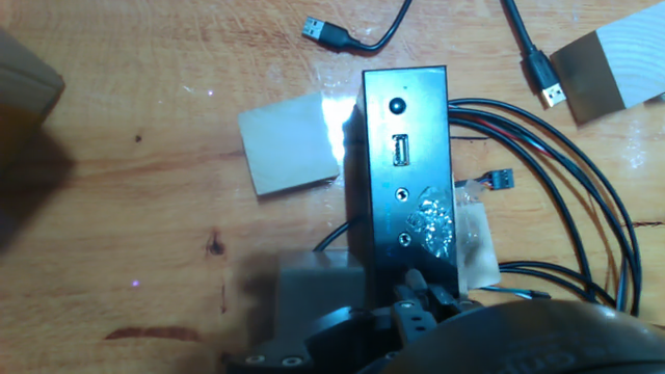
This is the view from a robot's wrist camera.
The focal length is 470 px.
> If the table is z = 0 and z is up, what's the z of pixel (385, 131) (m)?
Roughly 0.081 metres.
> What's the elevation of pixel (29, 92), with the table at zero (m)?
Roughly 0.030 metres.
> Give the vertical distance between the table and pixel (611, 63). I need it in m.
Roughly 0.051 metres.
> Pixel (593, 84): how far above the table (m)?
Roughly 0.032 metres.
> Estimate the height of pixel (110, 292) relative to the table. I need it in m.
Roughly 0.000 metres.
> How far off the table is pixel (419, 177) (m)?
Roughly 0.082 metres.
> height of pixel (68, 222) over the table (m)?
Roughly 0.000 metres.
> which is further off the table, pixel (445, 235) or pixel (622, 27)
Pixel (445, 235).
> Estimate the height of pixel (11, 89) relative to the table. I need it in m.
Roughly 0.047 metres.
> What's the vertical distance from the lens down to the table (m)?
Roughly 0.313 metres.
